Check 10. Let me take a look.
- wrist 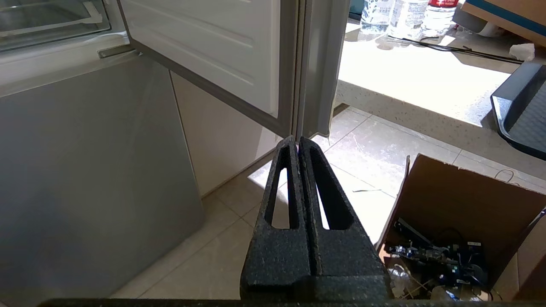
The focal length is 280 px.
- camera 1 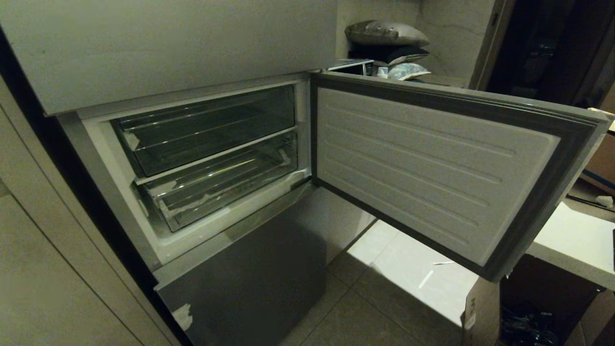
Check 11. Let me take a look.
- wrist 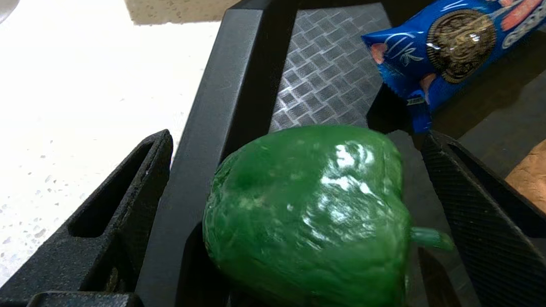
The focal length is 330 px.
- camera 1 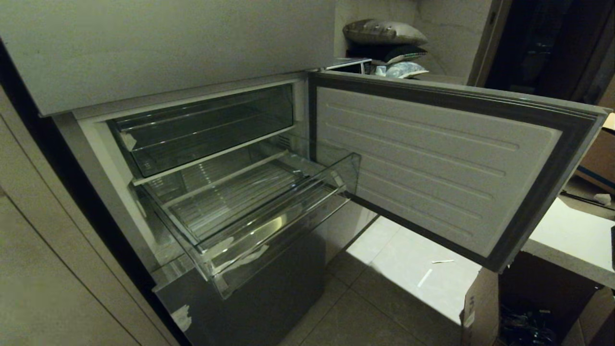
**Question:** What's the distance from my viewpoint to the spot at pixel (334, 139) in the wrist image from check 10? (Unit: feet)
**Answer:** 5.4 ft

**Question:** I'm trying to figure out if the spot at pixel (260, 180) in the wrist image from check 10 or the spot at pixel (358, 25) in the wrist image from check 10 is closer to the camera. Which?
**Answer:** The spot at pixel (358, 25) in the wrist image from check 10

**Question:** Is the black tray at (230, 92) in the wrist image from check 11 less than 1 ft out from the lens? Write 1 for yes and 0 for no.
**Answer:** 1

